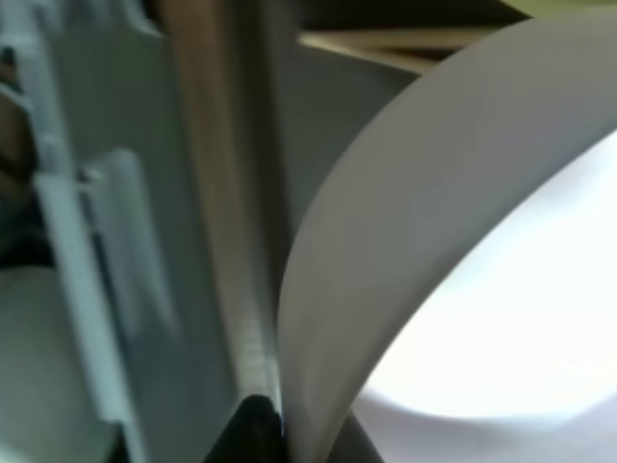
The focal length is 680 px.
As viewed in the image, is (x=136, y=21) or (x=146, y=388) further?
(x=136, y=21)

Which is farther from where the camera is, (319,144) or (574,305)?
(319,144)

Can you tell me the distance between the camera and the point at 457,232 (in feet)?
0.218

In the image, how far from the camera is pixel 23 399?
0.183 metres

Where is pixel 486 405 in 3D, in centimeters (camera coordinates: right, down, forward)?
(3.5, 3.4, 13.5)

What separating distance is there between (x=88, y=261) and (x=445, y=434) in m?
0.090

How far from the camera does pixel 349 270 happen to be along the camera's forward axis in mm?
85

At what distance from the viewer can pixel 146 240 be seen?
0.202 meters

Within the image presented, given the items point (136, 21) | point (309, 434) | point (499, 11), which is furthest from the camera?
point (499, 11)

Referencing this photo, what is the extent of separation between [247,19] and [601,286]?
156 millimetres

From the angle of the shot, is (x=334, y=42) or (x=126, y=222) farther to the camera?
(x=334, y=42)

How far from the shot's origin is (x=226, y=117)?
0.245 metres

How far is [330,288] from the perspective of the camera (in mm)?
88

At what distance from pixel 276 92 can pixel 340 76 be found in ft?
0.079

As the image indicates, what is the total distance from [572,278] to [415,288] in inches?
2.94

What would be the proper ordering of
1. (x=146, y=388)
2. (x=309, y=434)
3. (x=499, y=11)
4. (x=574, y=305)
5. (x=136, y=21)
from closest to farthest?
(x=309, y=434), (x=574, y=305), (x=146, y=388), (x=136, y=21), (x=499, y=11)

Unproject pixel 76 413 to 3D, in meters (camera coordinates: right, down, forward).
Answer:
(-0.066, 0.052, 0.193)

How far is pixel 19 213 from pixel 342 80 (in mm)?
125

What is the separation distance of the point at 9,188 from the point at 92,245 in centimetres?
10.6

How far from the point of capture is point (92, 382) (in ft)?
0.553

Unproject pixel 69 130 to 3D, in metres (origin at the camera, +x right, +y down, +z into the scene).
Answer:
(-0.057, -0.024, 0.157)

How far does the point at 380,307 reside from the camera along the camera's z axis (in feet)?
0.235

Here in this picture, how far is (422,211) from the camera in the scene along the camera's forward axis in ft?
0.250
